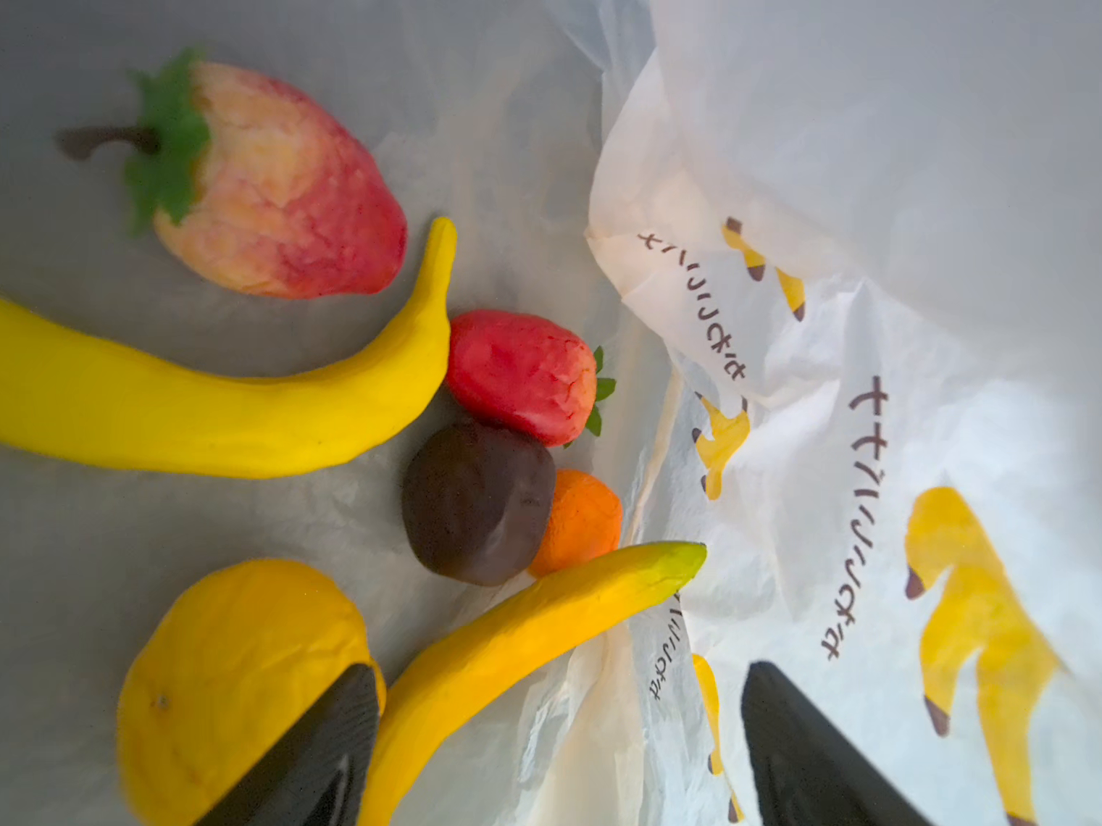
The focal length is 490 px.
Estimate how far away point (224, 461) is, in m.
0.126
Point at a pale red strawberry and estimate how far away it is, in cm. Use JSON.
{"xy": [268, 188], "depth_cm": 11.9}
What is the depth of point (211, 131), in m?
0.114
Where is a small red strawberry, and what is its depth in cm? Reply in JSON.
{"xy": [519, 377], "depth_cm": 19.3}
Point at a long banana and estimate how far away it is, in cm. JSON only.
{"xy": [135, 398], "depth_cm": 11.0}
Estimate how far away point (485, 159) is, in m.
0.203
